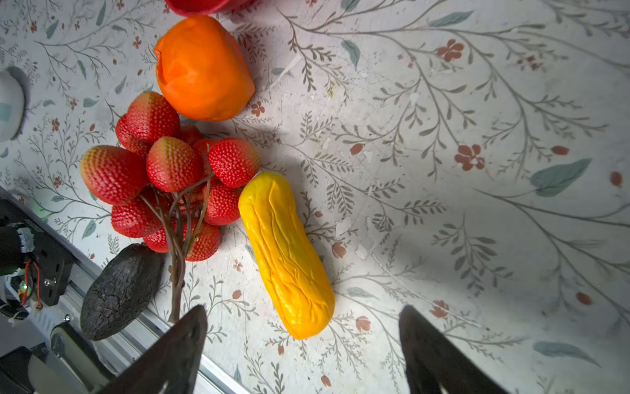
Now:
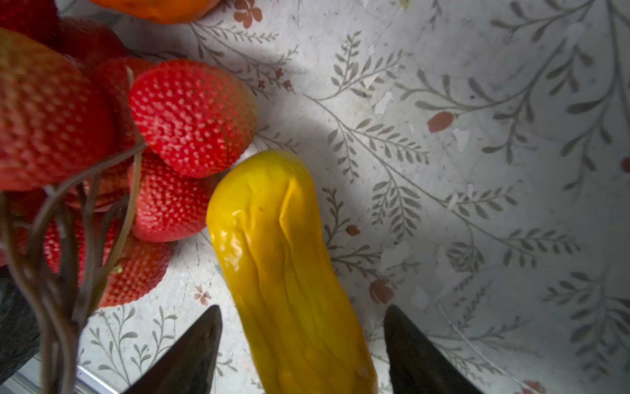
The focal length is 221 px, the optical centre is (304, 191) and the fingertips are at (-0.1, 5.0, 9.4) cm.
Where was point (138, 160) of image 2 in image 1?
[209, 182]
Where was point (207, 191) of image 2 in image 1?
[239, 197]
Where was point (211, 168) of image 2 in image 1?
[240, 181]
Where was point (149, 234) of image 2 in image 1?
[212, 219]
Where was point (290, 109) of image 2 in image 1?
[280, 152]
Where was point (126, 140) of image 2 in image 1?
[204, 174]
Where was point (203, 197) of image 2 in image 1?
[237, 199]
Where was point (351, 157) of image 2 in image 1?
[313, 173]
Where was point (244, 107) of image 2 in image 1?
[253, 153]
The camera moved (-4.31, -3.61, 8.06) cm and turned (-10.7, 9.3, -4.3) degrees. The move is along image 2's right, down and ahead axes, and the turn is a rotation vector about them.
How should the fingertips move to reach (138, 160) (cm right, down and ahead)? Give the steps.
Same point in image 1: (209, 182)
Lens distortion: small
Without the rotation = (209, 182) rotated by (10.7, -9.3, 4.3) degrees = (162, 127)
Disparity in y = 127 - 160 = -33 px
Pixels from centre = 127 - 191 = -64 px
Depth = (focal length * move down - pixels from centre * move ahead) / disparity = (221 * (-3.61) - (-64) * 8.06) / (-33) = (-797.81 - (-515.84)) / (-33) = -281.97 / (-33) = 8.5 cm
Right of the camera = (x - centre x) * depth / focal length = (138 - 304) * 8.5 / 221 = -6.4 cm
Down from the camera = (y - centre y) * depth / focal length = (160 - 191) * 8.5 / 221 = -1.2 cm
Offset = (right, down, depth) - fingertips = (-6.4, -1.2, 8.5) - (-0.1, 5.0, 9.4) = (-6.3, -6.2, -0.9) cm
Would the fingertips close on that exact spot? no
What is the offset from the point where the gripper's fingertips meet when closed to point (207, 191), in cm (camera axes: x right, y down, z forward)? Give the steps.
Same point in image 1: (239, 197)
Lens distortion: small
Without the rotation = (239, 197) rotated by (10.7, -9.3, 4.3) degrees = (198, 148)
Disparity in y = 148 - 191 = -43 px
Pixels from centre = 148 - 191 = -43 px
Depth = (focal length * move down - pixels from centre * move ahead) / disparity = (221 * (-3.61) - (-43) * 8.06) / (-43) = (-797.81 - (-346.58)) / (-43) = -451.23 / (-43) = 10.5 cm
Right of the camera = (x - centre x) * depth / focal length = (207 - 304) * 10.5 / 221 = -4.6 cm
Down from the camera = (y - centre y) * depth / focal length = (191 - 191) * 10.5 / 221 = 0.0 cm
Offset = (right, down, depth) - fingertips = (-4.6, 0.0, 10.5) - (-0.1, 5.0, 9.4) = (-4.5, -5.0, 1.1) cm
Would the fingertips close on that exact spot? no
